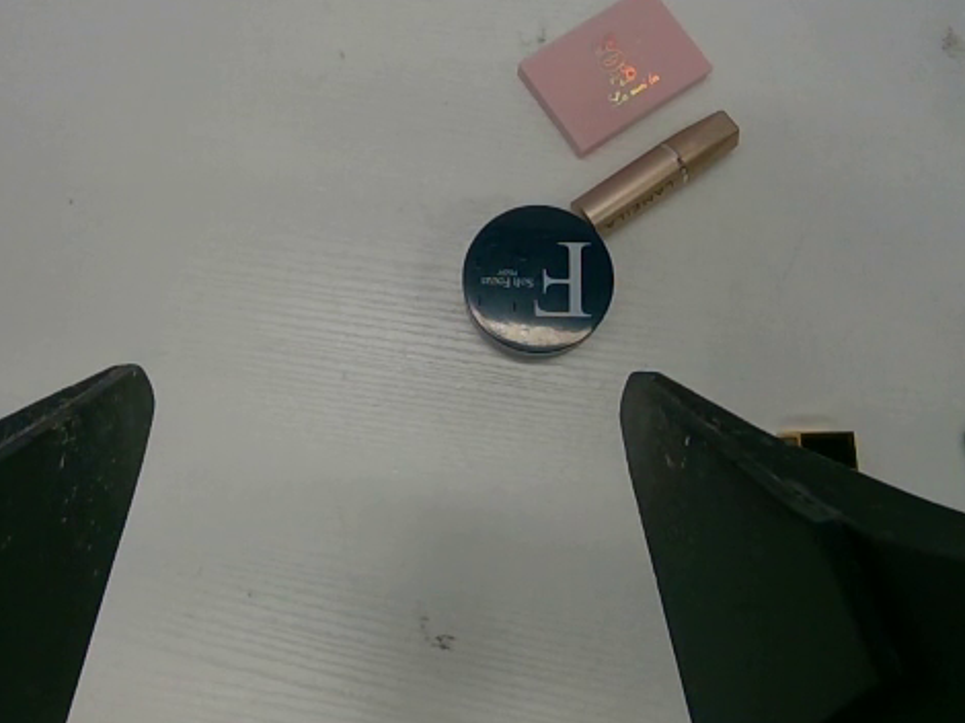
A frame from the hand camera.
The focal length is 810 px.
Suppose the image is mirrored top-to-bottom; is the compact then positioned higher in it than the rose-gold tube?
yes

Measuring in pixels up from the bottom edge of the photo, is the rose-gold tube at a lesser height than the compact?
no

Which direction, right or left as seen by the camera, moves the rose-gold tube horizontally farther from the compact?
right

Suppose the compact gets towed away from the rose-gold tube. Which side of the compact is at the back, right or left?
right

